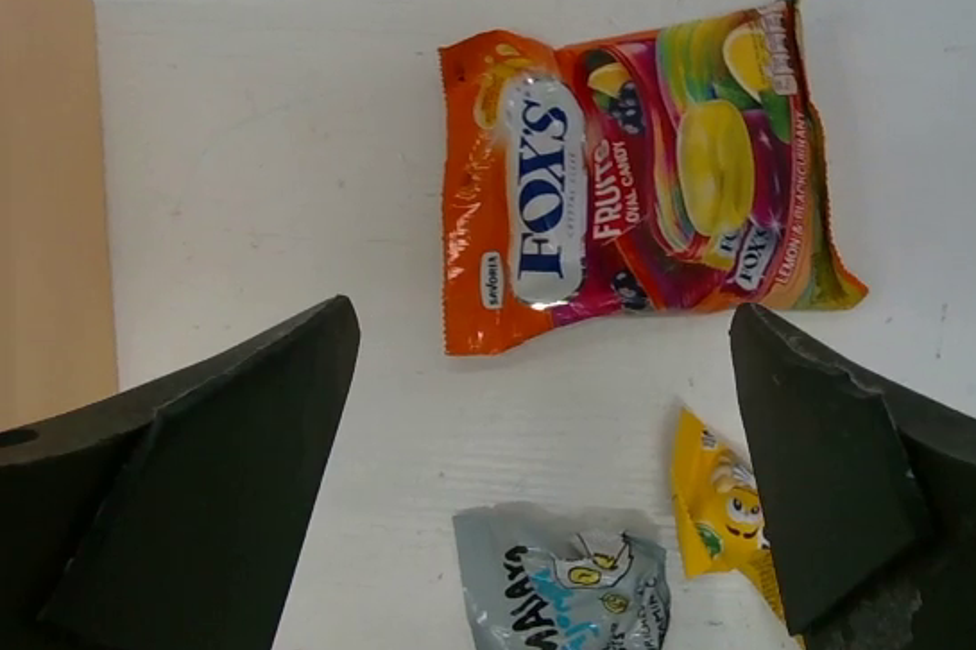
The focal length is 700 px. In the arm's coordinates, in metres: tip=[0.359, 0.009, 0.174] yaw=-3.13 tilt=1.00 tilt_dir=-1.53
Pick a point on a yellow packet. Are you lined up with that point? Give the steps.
Yellow packet: at (720, 518)
Where the gripper would land if it went straight down: (573, 319)
Offset right in the picture ≈ 0.056 m
Offset up in the picture ≈ -0.074 m
Picture right, in the arm's axes = (cos(yaw), sin(yaw)) = (cos(-3.13), sin(-3.13)) = (-1.000, -0.012)
Picture up, in the arm's axes = (-sin(yaw), cos(yaw)) = (0.012, -1.000)
Move = offset right · picture right + offset up · picture up = 0.056 · (-1.000, -0.012) + (-0.074) · (0.012, -1.000) = (-0.057, 0.073) m
Goal = tip + move = (0.359, 0.009) + (-0.057, 0.073) = (0.302, 0.082) m
Distance to move = √((-0.057)² + 0.073²) = 0.093 m
Lined up (within 0.02 m)? 0.093 ≥ 0.02, so no
